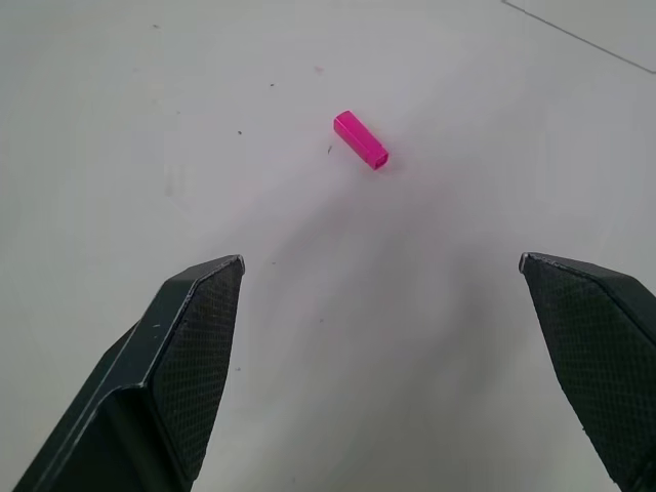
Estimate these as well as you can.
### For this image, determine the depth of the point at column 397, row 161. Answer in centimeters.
approx. 18.9 centimeters

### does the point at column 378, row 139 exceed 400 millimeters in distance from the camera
nope

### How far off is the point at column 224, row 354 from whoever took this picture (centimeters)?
approx. 8.8 centimeters

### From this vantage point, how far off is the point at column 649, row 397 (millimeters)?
approx. 62 millimeters

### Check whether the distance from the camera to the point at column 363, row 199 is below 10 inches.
yep

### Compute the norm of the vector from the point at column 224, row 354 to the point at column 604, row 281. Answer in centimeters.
approx. 7.7 centimeters

